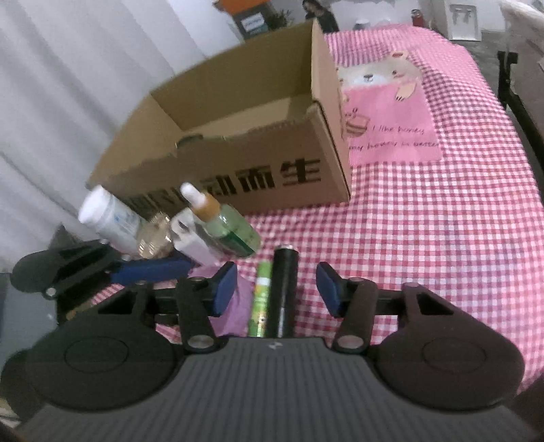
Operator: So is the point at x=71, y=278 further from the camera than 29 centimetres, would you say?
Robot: no
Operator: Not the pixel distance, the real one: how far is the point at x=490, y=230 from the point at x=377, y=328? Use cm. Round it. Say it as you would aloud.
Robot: thirteen centimetres
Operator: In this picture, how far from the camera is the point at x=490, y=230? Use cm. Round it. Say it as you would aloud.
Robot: sixteen centimetres
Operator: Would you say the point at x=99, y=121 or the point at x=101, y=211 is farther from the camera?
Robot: the point at x=99, y=121
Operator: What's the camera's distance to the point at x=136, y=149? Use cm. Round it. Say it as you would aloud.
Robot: thirty-six centimetres
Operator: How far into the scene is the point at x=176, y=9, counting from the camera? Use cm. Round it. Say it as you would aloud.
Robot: one hundred three centimetres
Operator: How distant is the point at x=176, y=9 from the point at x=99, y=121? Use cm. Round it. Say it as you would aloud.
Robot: seventy-six centimetres
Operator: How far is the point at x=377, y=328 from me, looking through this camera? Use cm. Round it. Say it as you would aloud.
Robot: sixteen centimetres
